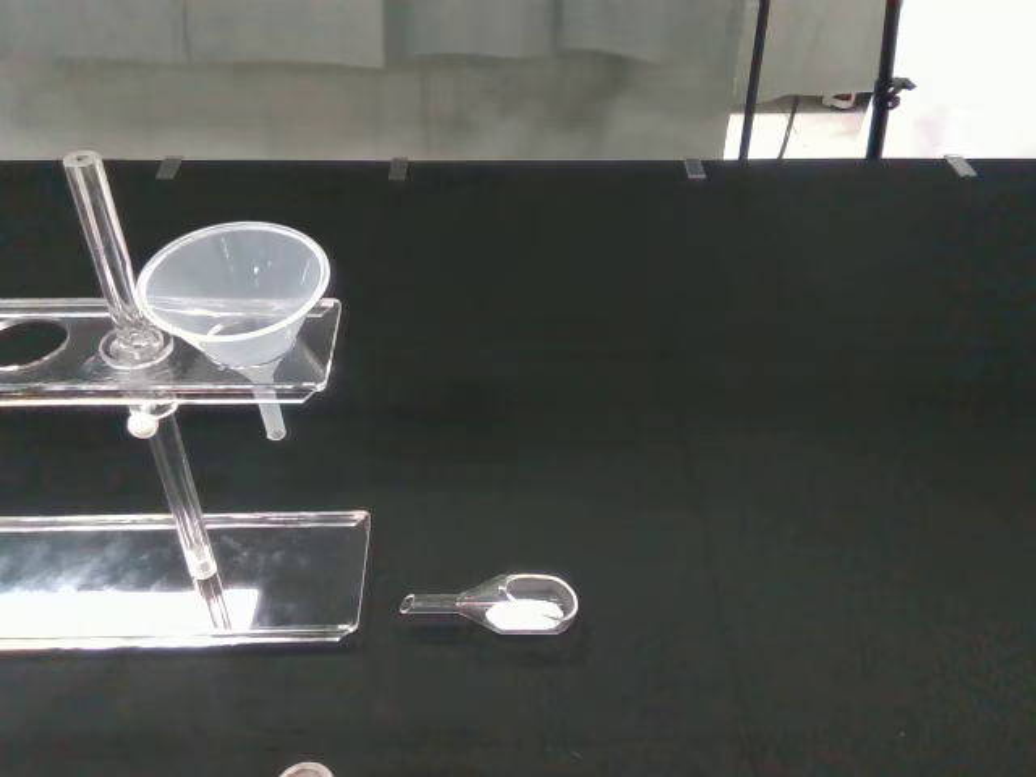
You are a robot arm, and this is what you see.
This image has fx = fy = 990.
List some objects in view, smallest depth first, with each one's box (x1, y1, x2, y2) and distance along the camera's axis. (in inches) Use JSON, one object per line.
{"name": "clear plastic funnel", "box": [136, 222, 330, 439], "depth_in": 20.5}
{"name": "clear plastic scoop", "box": [400, 573, 578, 635], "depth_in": 23.7}
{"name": "clear acrylic funnel stand", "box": [0, 152, 371, 651], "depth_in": 24.4}

